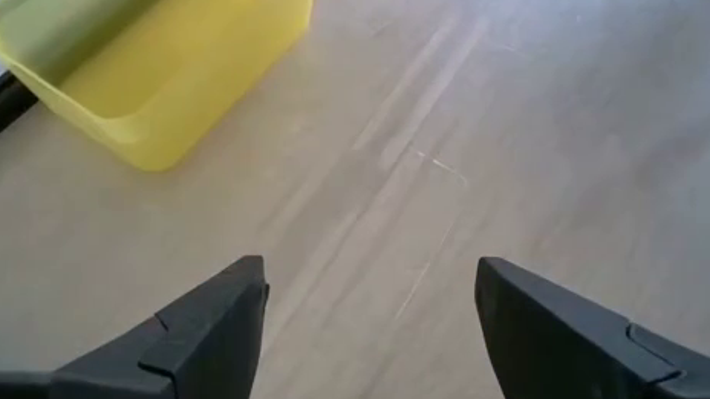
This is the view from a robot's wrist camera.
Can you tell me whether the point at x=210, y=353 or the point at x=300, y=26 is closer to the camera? the point at x=210, y=353
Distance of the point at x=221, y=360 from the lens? approximately 76 mm
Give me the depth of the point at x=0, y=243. approximately 267 mm
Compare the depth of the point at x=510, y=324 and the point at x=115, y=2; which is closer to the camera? the point at x=510, y=324
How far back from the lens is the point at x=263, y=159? approximately 302 mm
